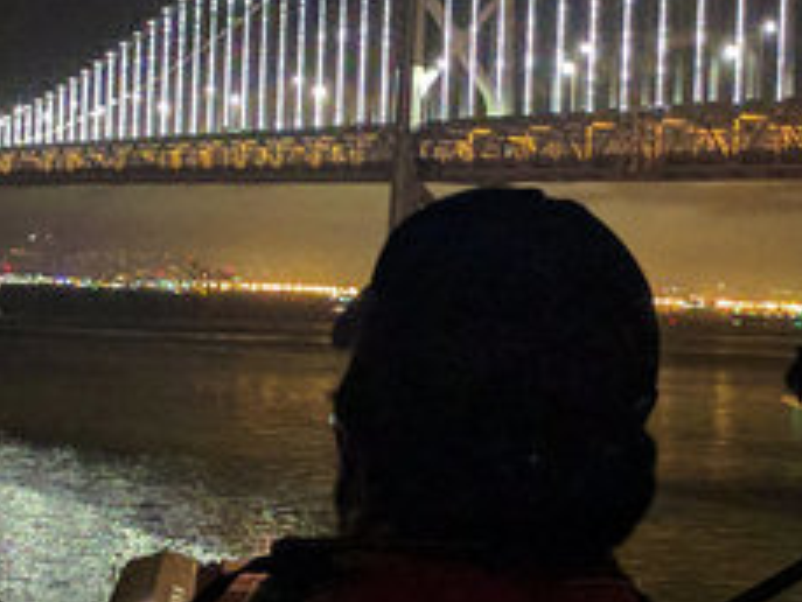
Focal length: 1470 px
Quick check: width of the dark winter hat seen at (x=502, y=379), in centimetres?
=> Measured across, the dark winter hat seen at (x=502, y=379) comes to 22.5 centimetres.
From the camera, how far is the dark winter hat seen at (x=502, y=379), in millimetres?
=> The depth of the dark winter hat seen at (x=502, y=379) is 910 millimetres.
